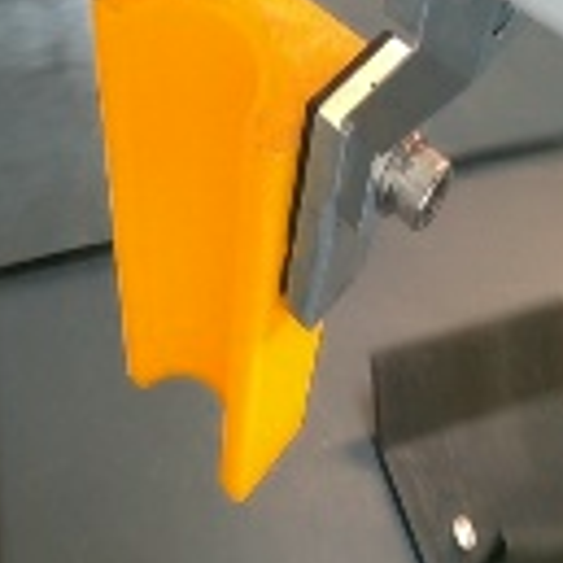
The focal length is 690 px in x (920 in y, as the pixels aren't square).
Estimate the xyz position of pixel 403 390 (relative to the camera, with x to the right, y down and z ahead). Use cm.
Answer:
(6.3, 4.4, 37.5)

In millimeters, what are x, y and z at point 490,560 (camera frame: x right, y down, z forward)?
(85, 87, 293)

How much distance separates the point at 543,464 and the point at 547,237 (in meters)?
0.143

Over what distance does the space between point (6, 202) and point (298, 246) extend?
0.328 m

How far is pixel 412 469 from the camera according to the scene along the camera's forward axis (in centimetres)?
37.3

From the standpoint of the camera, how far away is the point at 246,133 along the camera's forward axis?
0.116 meters

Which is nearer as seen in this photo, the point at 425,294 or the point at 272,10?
the point at 272,10

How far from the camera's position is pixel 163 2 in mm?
131

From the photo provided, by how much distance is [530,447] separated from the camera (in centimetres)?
39.0

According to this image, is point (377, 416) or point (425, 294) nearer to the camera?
point (377, 416)

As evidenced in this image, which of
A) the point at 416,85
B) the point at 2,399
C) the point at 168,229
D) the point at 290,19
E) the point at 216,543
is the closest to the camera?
the point at 416,85

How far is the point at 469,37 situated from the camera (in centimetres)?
10.2

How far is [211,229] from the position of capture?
0.157 metres

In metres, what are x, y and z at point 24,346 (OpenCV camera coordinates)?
(-0.151, 0.029, 0.385)

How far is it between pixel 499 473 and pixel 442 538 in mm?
46

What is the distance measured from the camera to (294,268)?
0.124m

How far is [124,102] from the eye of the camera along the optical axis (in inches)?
5.58

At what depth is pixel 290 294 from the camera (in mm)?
129

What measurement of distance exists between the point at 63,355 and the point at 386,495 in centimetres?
19.0

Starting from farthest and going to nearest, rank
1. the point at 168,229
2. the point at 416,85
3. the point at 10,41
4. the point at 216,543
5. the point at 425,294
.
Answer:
the point at 425,294
the point at 10,41
the point at 216,543
the point at 168,229
the point at 416,85

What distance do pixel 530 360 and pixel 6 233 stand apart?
309mm

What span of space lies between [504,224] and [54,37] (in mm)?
308

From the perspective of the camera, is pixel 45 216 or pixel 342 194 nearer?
pixel 342 194
